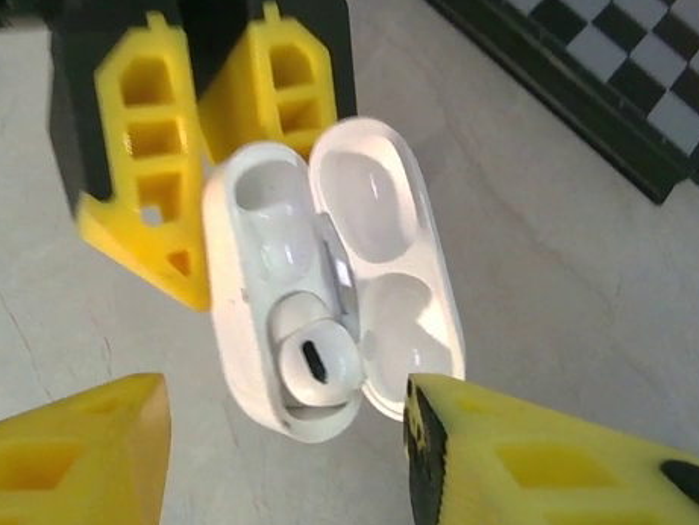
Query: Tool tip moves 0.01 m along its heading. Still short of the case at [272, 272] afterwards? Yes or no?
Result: Yes
